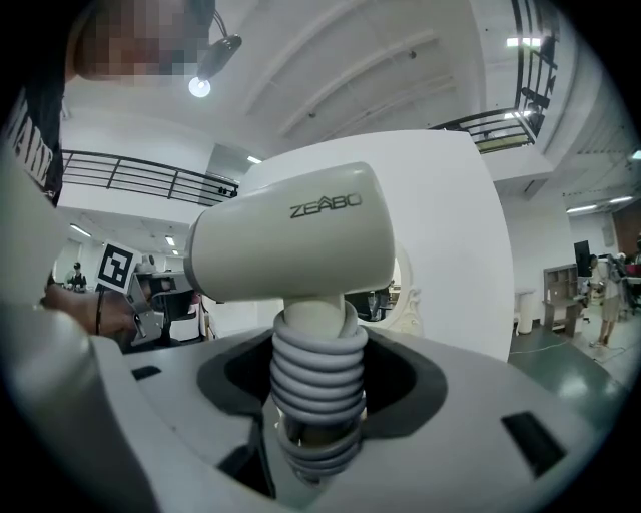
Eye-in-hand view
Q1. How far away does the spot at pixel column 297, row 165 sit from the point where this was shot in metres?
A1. 1.60 metres.

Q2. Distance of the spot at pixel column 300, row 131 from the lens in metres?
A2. 4.16 metres.

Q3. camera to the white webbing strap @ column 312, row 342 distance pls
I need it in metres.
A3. Not visible.

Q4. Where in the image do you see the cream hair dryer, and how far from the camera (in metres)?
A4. column 291, row 235, 0.06 metres

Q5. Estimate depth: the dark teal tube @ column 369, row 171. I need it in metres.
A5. Dark teal tube not visible.

